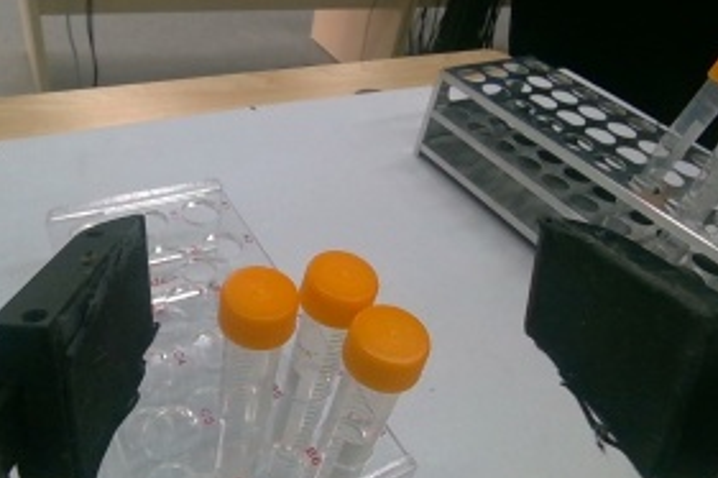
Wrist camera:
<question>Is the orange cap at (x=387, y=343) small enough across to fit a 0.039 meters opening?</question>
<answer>Yes</answer>
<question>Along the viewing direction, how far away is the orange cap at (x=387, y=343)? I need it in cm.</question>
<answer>Approximately 13.7 centimeters</answer>
